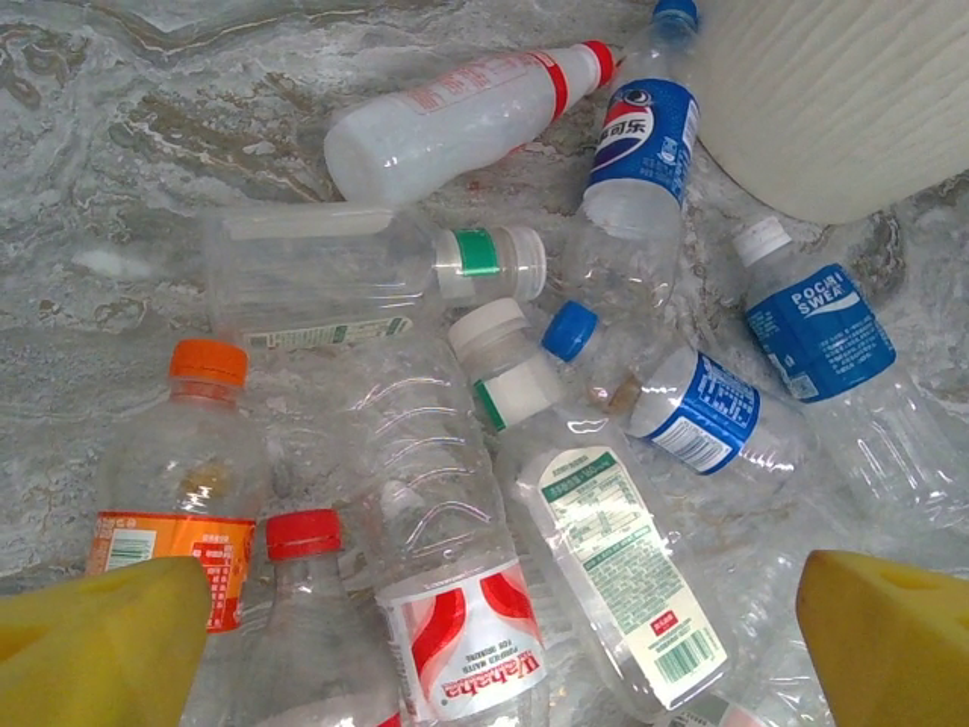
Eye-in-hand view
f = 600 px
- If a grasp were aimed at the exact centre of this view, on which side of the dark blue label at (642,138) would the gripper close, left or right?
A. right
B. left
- B
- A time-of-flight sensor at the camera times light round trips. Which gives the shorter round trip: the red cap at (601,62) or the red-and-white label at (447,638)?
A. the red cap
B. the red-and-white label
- B
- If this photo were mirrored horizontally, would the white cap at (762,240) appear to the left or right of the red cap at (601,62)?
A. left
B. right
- A
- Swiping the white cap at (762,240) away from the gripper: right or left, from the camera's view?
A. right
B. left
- A
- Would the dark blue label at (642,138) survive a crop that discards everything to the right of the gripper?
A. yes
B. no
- B
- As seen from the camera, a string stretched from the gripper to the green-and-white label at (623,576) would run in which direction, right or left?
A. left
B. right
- B
